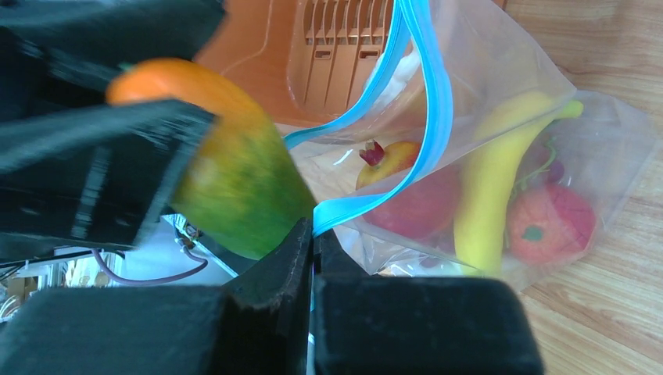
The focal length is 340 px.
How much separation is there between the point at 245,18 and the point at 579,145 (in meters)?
0.360

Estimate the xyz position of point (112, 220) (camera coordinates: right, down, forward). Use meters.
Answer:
(-0.088, 0.014, 0.136)

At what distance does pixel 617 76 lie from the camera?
254 mm

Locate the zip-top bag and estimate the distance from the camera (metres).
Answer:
(606, 149), 0.257 metres

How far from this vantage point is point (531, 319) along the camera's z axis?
0.294 metres

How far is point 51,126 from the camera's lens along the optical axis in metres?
0.099

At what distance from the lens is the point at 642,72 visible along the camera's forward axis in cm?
24.6

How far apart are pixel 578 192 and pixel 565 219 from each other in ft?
0.081

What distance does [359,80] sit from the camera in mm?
386

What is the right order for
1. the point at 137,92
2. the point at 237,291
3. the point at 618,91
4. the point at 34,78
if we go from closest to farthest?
the point at 237,291 → the point at 137,92 → the point at 34,78 → the point at 618,91

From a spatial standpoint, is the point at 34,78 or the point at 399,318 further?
the point at 34,78

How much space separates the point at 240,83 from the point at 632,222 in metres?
0.383

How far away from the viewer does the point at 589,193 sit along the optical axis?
26.3cm

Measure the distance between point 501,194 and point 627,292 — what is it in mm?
141

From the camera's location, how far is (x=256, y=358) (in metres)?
0.053

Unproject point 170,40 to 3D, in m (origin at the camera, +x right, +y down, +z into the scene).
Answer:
(-0.062, -0.058, 0.132)

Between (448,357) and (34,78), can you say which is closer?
(448,357)

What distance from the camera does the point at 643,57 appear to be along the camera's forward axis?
0.804 feet
